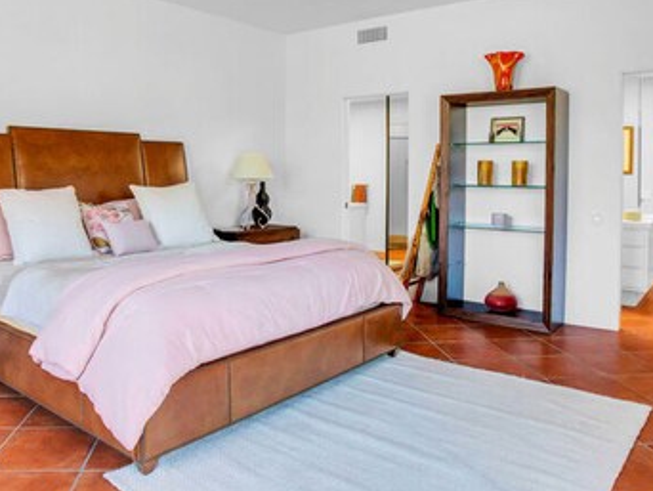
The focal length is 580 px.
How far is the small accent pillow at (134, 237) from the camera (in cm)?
414.8
